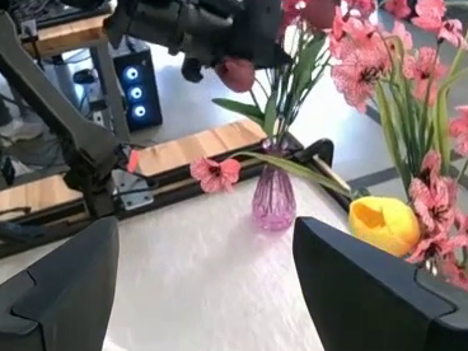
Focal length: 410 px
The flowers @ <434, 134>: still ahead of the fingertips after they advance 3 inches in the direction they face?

Yes.

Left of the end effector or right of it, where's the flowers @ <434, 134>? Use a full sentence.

To bring the tool in line with the flowers @ <434, 134>, nudge it right.

